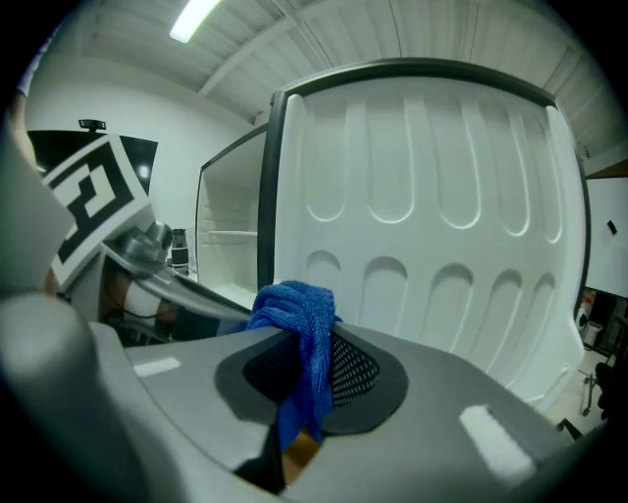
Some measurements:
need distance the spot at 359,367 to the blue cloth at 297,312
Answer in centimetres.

4.8 centimeters

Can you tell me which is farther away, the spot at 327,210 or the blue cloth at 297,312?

the spot at 327,210

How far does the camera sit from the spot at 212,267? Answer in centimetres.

44.8 centimeters

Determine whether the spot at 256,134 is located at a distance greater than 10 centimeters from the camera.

yes

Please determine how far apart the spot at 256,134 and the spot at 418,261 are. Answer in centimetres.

34.2 centimeters

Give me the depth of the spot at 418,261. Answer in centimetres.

10.9 centimeters

